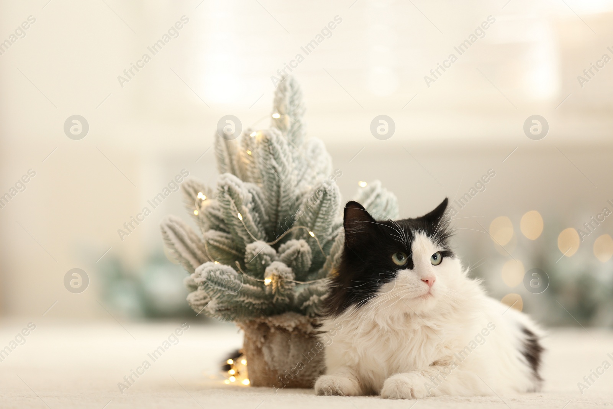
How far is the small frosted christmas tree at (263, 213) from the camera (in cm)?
165.8
